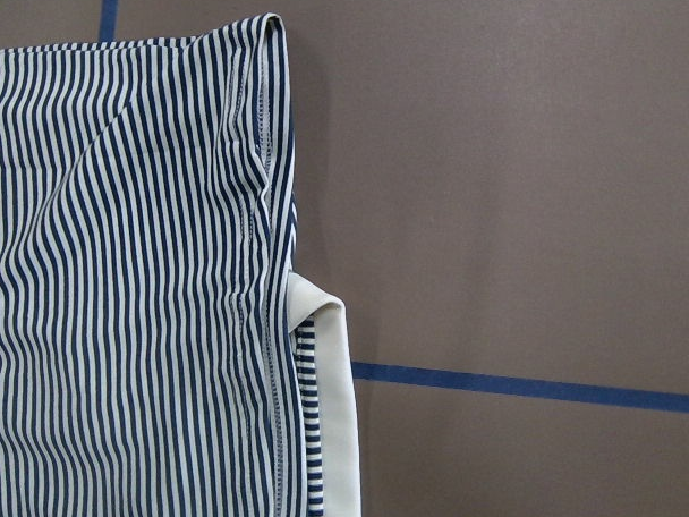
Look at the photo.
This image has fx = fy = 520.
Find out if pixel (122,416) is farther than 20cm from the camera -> Yes.
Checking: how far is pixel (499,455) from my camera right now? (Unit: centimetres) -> 28.8cm.
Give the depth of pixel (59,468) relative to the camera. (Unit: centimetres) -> 30.3cm.
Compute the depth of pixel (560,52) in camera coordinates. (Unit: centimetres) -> 29.6cm.
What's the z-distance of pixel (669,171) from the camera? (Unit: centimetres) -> 28.8cm.
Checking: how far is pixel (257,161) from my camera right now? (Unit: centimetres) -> 28.5cm.
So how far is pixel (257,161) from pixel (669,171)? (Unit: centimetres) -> 22.6cm.
